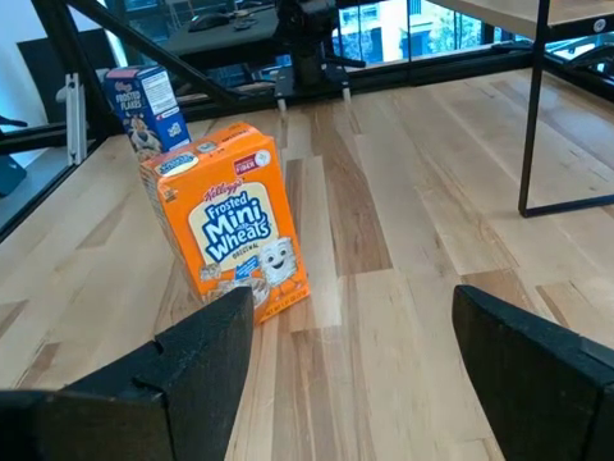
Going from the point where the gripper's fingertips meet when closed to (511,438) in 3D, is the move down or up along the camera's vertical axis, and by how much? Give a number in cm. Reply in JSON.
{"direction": "down", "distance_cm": 2.2}

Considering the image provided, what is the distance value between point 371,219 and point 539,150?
20.8cm

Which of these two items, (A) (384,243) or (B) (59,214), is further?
(B) (59,214)

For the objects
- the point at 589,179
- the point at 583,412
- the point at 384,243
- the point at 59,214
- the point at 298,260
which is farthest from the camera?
the point at 59,214

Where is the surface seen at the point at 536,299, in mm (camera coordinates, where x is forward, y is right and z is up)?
(267, 151, -45)

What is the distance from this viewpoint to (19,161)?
342.5 centimetres

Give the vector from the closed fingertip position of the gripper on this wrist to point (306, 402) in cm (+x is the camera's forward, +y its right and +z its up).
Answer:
(12.6, -1.4, -7.9)

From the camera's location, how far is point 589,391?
5.8 cm

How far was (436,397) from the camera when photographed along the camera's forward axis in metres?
0.22

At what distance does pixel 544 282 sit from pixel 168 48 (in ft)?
3.44

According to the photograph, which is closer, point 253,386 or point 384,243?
point 253,386

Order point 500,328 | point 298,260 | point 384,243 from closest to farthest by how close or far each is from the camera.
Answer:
point 500,328 < point 298,260 < point 384,243

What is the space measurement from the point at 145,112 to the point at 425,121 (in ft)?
1.17

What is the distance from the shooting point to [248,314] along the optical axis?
0.10 m

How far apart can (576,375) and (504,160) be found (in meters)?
0.41

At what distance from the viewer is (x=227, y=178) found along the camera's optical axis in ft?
0.79

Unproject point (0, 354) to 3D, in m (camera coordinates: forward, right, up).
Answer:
(0.314, -0.229, -0.092)

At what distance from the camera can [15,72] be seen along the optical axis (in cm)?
319.6

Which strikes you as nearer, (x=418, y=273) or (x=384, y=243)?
(x=418, y=273)

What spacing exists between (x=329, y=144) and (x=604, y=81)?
14.36 inches

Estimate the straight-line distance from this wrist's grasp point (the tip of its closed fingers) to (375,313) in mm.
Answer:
181

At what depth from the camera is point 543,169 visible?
0.40 meters

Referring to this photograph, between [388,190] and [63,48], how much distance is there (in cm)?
56.4

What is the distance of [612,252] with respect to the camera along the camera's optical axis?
290 millimetres

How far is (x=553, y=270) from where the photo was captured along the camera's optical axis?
28.6cm

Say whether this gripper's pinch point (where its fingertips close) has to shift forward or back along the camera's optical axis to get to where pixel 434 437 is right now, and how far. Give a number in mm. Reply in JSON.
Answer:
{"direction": "forward", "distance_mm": 97}

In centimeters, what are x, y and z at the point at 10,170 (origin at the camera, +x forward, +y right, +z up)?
(325.1, -228.5, 46.0)
